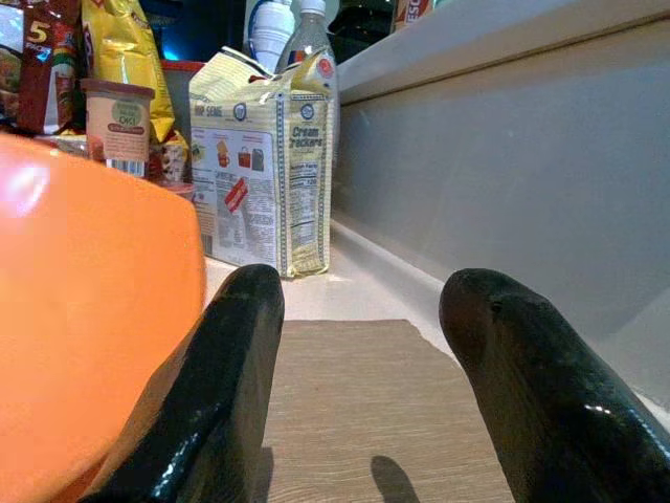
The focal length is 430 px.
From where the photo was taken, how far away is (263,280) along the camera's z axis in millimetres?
91

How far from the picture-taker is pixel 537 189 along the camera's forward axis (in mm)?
243

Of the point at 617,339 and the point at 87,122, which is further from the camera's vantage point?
the point at 87,122

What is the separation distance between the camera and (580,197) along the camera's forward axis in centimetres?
21.5

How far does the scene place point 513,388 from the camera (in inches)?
2.78

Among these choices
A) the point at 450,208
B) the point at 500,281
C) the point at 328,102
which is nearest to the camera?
the point at 500,281

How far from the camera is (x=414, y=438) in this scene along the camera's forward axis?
18.9cm

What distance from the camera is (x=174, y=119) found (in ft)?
1.51

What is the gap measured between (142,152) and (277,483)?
0.30m

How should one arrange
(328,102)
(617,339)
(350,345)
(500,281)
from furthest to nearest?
(328,102), (350,345), (617,339), (500,281)

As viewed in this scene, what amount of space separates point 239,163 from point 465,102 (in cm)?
20.5

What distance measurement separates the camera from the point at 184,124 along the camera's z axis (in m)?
0.46

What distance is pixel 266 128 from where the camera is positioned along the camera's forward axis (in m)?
0.36

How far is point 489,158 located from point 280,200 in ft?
0.60

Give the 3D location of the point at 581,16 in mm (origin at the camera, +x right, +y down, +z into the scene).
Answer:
(116, -109, 198)

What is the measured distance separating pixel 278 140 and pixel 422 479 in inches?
11.07

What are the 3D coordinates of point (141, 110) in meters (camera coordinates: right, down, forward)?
(-0.160, -0.112, 0.347)

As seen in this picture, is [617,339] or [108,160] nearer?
[617,339]

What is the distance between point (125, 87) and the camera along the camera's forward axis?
0.34m

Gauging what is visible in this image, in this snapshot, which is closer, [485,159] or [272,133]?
[485,159]

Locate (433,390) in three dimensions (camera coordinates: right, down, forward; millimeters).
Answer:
(54, 79, 232)

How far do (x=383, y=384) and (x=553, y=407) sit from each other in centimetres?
18.0

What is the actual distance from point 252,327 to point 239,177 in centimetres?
34.3
